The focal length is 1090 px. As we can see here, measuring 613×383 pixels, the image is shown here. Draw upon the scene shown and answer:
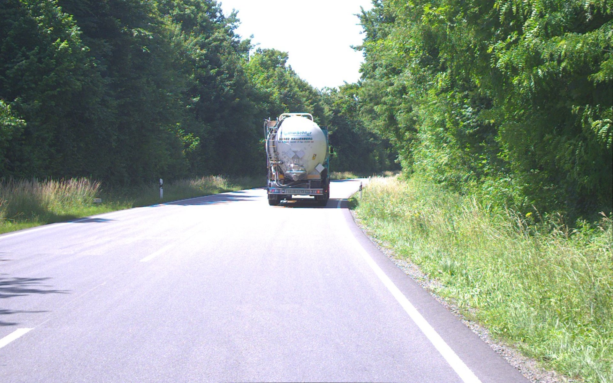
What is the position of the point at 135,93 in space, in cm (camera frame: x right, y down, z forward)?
(-846, -466, 5468)

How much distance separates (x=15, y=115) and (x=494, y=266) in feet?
88.6

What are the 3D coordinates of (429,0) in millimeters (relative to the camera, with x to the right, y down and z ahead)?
(2647, -3934, 23194)

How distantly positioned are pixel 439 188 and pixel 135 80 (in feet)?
57.8

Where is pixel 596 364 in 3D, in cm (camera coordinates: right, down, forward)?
(231, 139, 866)

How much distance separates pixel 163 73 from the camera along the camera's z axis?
63.6m

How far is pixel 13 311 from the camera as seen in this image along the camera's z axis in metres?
11.6

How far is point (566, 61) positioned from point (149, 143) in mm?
46075

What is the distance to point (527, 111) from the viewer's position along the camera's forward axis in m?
24.0

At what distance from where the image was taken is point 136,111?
56527mm

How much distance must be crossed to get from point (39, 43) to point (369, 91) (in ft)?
111

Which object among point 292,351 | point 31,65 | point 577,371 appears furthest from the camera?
point 31,65

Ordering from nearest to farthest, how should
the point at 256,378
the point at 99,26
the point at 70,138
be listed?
the point at 256,378, the point at 70,138, the point at 99,26

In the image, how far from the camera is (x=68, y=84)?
45510mm

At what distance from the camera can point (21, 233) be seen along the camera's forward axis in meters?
24.3

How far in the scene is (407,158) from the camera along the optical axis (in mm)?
69595

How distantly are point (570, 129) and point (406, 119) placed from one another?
4940cm

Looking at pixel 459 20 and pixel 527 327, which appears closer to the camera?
pixel 527 327

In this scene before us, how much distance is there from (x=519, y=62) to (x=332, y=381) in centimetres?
1208

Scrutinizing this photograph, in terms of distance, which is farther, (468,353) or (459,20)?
(459,20)

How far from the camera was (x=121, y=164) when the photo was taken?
57.5 m

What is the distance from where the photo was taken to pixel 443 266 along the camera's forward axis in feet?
57.7

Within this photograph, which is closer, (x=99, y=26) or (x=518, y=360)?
(x=518, y=360)
